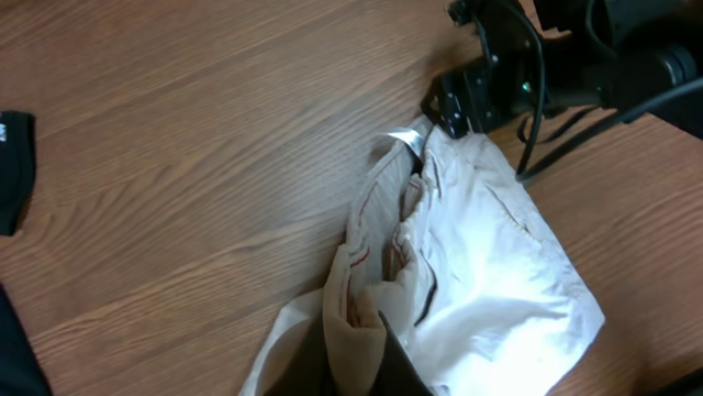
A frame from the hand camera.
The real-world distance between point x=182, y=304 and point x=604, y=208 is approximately 52.9 centimeters.
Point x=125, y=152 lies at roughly 42.6 centimeters from the camera.
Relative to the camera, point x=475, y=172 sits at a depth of 42.7 centimeters.
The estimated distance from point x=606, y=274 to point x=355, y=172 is 33.7 centimeters.
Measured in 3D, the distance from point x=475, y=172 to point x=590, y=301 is 21.1 centimeters.
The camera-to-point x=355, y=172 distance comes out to 43.5 centimeters.
